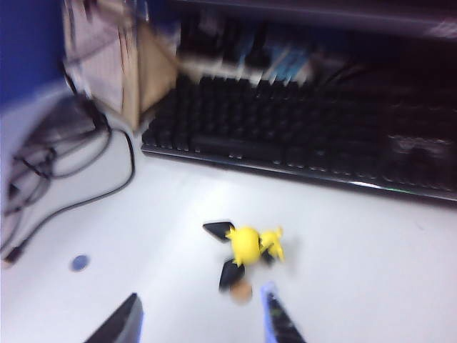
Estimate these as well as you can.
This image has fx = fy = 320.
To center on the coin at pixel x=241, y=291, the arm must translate right.
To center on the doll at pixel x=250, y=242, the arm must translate right.
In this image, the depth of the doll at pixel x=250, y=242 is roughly 29.9cm.
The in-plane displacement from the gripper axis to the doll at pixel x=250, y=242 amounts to 2.3cm right and 13.1cm down.
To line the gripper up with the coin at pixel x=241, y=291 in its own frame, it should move 1.4cm right and 16.6cm down.
